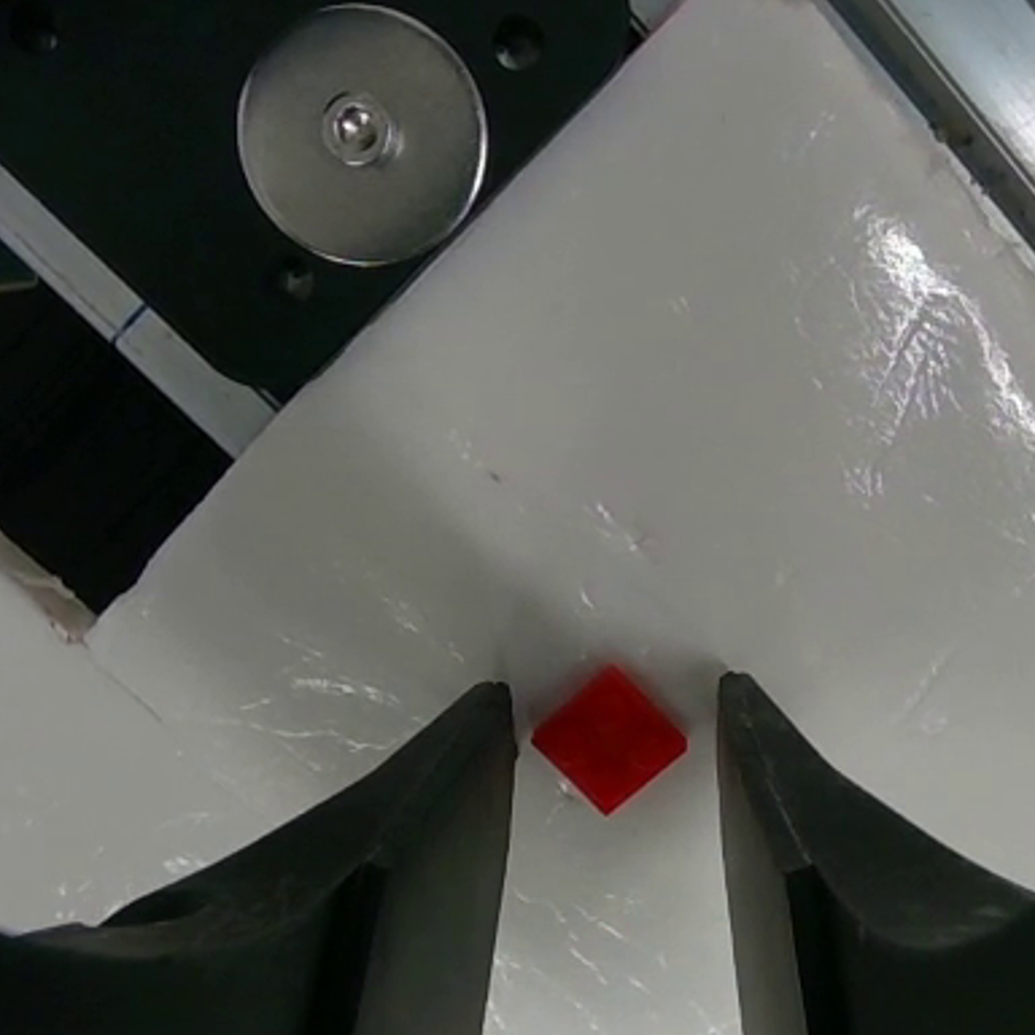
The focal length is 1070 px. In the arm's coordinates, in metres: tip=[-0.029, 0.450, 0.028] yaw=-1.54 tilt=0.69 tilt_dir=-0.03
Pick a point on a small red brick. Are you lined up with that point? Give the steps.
Small red brick: pixel (607, 737)
Where the gripper would land, going straight down: (614, 697)
Error right in the picture ≈ -0.001 m
Error up in the picture ≈ -0.005 m
Picture right, in the arm's axes = (cos(yaw), sin(yaw)) = (cos(-1.54), sin(-1.54)) = (0.031, -1.000)
Picture up, in the arm's axes = (-sin(yaw), cos(yaw)) = (1.000, 0.031)
Move = error right * picture right + error up * picture up = -0.001 * (0.031, -1.000) + (-0.005) * (1.000, 0.031) = (-0.005, 0.001) m
Target = tip + move = (-0.029, 0.450) + (-0.005, 0.001) = (-0.034, 0.451) m
Length of the move = sqrt((-0.005)^2 + 0.001^2) = 0.005 m
Lined up (within 0.02 m)? 0.005 < 0.02, so yes
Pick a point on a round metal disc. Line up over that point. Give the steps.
Round metal disc: pixel (362, 111)
Where the gripper would land, going straight down: (614, 697)
Error right in the picture ≈ -0.029 m
Error up in the picture ≈ 0.077 m
Picture right, in the arm's axes = (cos(yaw), sin(yaw)) = (cos(-1.54), sin(-1.54)) = (0.031, -1.000)
Picture up, in the arm's axes = (-sin(yaw), cos(yaw)) = (1.000, 0.031)
Move = error right * picture right + error up * picture up = -0.029 * (0.031, -1.000) + 0.077 * (1.000, 0.031) = (0.076, 0.031) m
Target = tip + move = (-0.029, 0.450) + (0.076, 0.031) = (0.047, 0.481) m
Length of the move = sqrt(0.076^2 + 0.031^2) = 0.082 m
Lined up before the move (within 0.02 m)? 0.082 >= 0.02, so no
